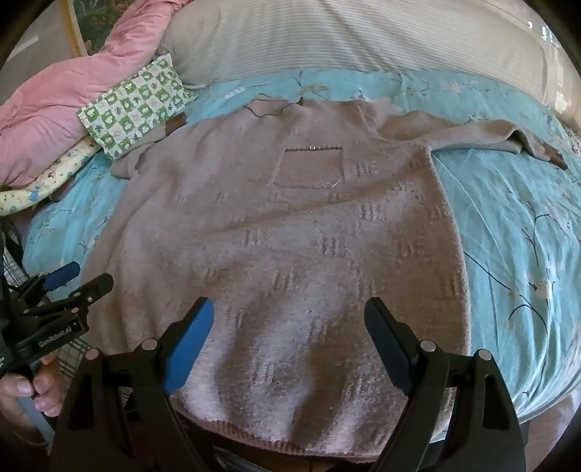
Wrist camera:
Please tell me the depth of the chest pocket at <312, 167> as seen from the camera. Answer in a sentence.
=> Relative to the camera, the chest pocket at <312, 167> sits at a depth of 22.7 cm.
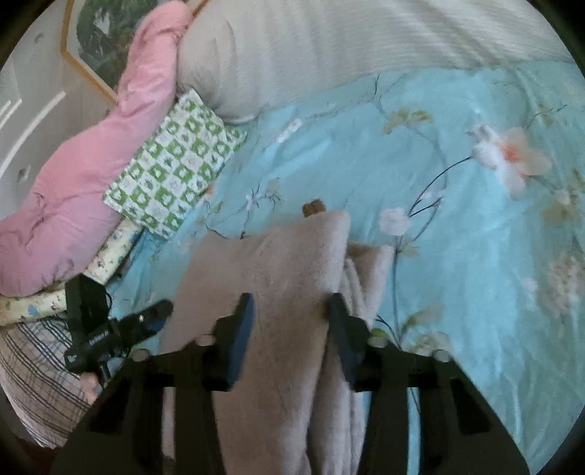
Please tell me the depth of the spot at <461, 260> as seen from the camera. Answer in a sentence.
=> Relative to the camera, the spot at <461, 260> sits at a depth of 14.5 cm.
